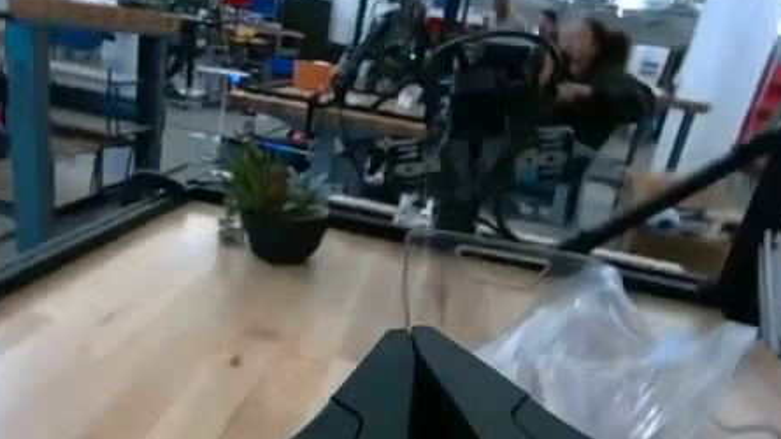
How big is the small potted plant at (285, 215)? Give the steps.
True span ~ 13.4 cm
Edge pixels: (259, 148), (303, 261)
Apparent span = sqrt((303 - 259)**2 + (261 - 148)**2) = 121 px
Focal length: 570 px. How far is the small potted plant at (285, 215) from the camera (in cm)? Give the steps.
Depth = focal length * true span / apparent span = 570 * 13.4 / 121 = 63.1 cm
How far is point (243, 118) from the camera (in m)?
2.92
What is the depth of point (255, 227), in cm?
62.4
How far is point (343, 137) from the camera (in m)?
2.58
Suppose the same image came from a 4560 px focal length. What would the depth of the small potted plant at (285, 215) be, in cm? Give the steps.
Depth = focal length * true span / apparent span = 4560 * 13.4 / 121 = 505.0 cm
